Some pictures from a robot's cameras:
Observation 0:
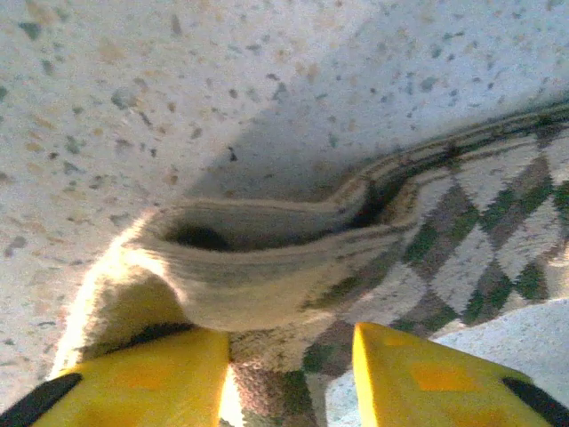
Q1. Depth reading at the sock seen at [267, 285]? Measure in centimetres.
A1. 6.7 centimeters

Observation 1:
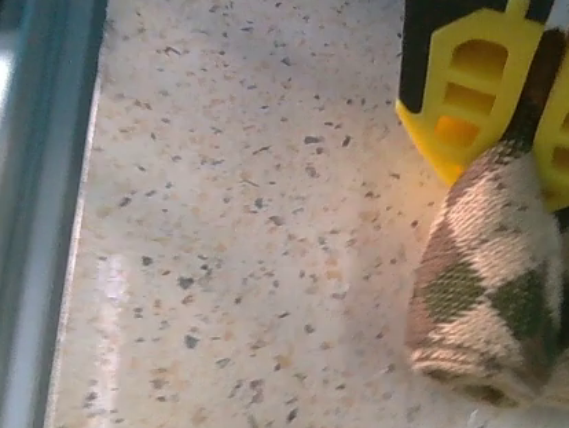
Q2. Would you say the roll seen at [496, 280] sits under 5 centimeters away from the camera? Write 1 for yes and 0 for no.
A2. 0

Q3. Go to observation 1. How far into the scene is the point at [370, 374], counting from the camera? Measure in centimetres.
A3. 13.4 centimeters

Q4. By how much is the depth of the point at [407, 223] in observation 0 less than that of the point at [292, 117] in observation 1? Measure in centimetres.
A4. 9.2 centimeters

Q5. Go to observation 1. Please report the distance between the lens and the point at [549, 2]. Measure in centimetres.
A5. 9.0 centimeters

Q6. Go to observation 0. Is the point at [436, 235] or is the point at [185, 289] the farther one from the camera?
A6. The point at [436, 235]

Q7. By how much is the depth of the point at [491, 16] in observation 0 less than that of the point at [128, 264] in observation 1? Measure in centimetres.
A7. 7.6 centimeters

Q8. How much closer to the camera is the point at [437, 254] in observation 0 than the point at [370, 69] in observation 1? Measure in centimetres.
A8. 8.1 centimeters

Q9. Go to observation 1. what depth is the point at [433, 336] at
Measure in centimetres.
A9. 11.2 centimeters

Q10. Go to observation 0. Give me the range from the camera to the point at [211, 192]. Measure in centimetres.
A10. 7.2 centimeters

